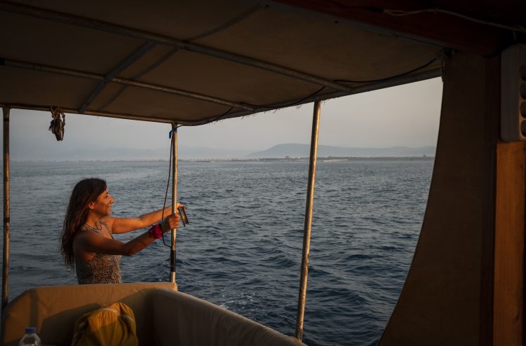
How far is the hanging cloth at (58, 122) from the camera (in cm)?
359.4
